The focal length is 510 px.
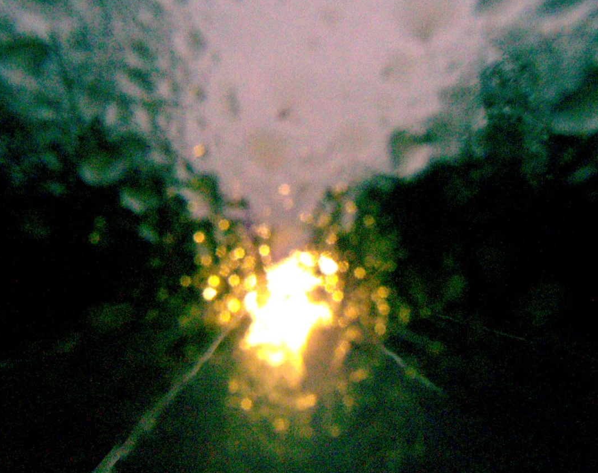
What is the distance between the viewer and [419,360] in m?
9.00

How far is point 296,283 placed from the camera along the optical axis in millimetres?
33272

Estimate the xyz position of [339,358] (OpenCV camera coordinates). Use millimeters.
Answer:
(751, 2284, 9423)

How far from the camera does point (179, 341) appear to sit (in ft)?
41.9

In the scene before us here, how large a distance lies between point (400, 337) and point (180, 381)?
640cm

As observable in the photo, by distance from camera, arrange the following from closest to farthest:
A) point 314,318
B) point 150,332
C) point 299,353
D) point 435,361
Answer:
point 435,361 → point 299,353 → point 150,332 → point 314,318

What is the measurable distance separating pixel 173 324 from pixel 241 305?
771 cm

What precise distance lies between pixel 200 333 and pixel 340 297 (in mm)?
14869

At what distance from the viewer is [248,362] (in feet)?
30.1

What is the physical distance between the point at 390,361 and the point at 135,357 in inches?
221

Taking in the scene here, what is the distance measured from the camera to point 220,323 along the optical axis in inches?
657

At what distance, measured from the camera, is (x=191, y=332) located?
14.8 meters

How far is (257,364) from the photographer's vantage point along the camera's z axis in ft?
28.9

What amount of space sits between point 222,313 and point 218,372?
40.9 feet

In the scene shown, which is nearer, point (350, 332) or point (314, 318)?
point (350, 332)

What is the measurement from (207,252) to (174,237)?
20.2 m

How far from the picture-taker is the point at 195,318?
19.4 m

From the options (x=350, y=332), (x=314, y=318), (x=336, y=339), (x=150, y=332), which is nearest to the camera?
(x=336, y=339)

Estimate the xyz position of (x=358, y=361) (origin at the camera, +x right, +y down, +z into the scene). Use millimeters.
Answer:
(1076, 2244, 9056)

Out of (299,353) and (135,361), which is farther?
(135,361)

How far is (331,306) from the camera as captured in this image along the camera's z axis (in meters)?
21.7

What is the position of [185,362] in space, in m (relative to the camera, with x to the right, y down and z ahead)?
(-2.22, 2.46, 9.68)

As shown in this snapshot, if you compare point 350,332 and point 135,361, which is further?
point 350,332
